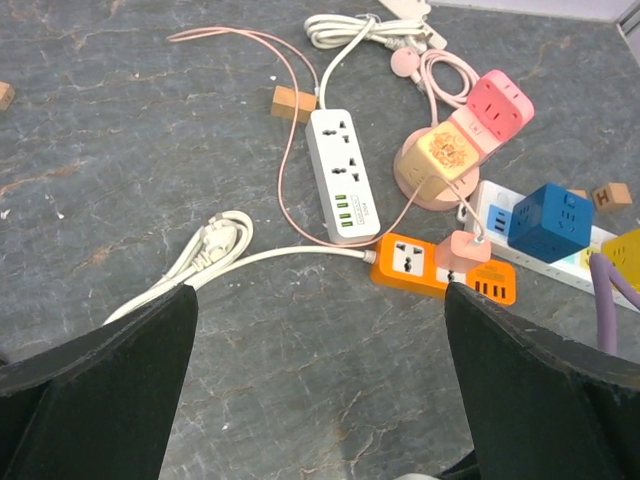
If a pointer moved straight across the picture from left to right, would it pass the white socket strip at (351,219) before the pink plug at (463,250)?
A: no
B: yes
B
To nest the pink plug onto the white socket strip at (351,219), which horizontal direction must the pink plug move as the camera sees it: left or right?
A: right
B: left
B
